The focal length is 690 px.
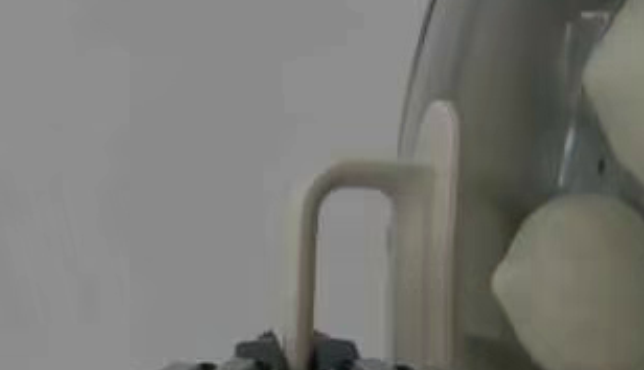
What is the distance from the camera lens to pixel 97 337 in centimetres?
48.7

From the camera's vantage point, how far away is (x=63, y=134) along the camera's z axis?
49.2 centimetres

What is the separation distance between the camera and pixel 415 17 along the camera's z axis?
0.53 meters

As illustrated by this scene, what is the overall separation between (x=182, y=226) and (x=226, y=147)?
0.218ft

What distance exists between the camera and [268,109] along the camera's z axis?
1.679 feet

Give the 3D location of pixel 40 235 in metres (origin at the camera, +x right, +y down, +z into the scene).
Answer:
(-0.205, 0.036, 0.486)

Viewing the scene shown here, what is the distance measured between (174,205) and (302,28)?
0.534 feet

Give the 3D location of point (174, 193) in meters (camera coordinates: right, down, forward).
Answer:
(-0.109, 0.006, 0.499)

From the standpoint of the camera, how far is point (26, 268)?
0.48 metres

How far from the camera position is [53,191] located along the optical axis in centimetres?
48.9

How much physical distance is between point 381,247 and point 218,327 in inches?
5.26

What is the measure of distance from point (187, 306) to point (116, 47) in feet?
0.65

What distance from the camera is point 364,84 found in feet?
1.72

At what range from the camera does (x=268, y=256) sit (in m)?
0.51

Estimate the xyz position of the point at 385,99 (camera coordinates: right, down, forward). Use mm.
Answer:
(47, -64, 525)

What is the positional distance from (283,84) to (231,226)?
112 millimetres

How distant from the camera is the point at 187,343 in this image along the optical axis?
495 mm

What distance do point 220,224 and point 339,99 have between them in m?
0.13
